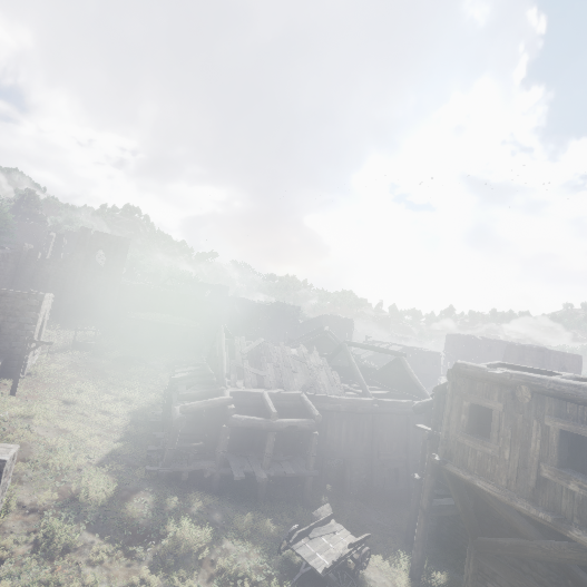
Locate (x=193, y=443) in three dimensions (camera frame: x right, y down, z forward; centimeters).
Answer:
(-540, 796, 1928)

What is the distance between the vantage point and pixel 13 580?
9747mm

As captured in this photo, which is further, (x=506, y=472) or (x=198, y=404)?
(x=198, y=404)

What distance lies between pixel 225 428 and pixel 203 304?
114ft

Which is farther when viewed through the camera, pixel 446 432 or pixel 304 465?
pixel 304 465

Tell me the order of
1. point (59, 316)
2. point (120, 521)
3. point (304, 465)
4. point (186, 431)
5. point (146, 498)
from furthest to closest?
point (59, 316)
point (186, 431)
point (304, 465)
point (146, 498)
point (120, 521)

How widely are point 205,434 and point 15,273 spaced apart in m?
34.4

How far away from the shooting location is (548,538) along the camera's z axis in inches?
427

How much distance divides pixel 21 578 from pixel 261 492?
9.79 m

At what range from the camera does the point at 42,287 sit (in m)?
41.0

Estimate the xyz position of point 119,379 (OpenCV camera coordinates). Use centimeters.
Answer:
(-1455, 711, 2948)

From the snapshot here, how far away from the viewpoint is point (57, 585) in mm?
10035

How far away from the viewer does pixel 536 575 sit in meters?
11.0

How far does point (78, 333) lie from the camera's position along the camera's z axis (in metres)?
37.1

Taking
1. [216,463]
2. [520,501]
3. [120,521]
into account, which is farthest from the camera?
[216,463]

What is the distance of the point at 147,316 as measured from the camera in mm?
39554

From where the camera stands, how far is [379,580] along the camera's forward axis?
13975 millimetres

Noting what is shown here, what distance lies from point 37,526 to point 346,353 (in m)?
19.2

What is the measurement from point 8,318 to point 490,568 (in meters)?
28.6

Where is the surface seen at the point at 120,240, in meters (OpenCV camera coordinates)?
(-22.53, -6.95, 44.78)

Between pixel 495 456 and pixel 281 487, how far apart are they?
12689 mm

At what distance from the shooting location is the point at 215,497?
15.7 m

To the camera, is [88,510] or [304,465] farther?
[304,465]
